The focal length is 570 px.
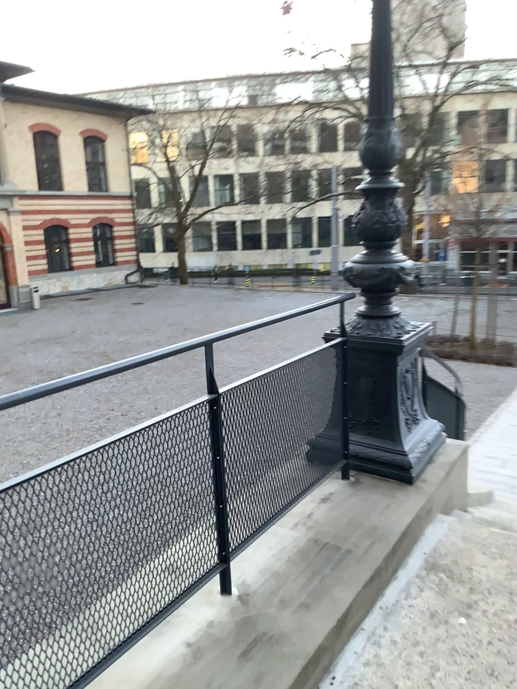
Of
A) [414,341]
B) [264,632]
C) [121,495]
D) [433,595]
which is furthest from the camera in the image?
[414,341]

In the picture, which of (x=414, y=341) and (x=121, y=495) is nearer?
(x=121, y=495)

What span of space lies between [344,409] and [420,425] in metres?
0.62

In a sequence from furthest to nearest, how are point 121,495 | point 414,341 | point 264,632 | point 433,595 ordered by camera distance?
point 414,341
point 433,595
point 264,632
point 121,495

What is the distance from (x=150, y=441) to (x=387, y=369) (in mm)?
1673

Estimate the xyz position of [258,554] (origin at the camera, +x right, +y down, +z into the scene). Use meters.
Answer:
(0.00, 0.93, 2.42)

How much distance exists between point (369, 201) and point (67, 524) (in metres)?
2.18

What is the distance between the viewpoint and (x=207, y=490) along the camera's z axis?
2.08 meters

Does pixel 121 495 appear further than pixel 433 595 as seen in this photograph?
No

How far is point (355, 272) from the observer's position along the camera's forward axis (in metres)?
3.04

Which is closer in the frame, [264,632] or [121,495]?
[121,495]

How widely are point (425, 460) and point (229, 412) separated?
151 centimetres

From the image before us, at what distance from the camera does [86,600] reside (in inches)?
64.2

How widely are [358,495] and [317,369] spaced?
71cm

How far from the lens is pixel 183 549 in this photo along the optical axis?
2012 mm

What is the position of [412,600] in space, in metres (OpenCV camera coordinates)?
(0.63, 1.08, 2.34)

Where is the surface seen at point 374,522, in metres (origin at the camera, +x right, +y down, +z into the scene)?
(0.54, 0.86, 2.64)

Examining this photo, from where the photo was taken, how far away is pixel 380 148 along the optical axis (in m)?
2.96

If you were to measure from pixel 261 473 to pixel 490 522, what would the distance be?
4.48 ft

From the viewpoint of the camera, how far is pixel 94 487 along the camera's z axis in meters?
1.62

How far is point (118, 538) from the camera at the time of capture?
1.72 meters

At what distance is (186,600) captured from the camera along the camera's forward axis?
6.98 ft

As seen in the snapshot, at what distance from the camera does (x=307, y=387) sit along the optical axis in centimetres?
267
